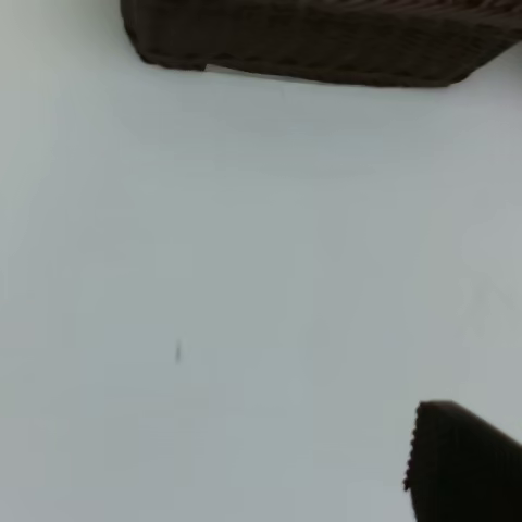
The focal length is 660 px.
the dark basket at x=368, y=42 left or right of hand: Right.
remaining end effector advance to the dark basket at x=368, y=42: 326 millimetres.
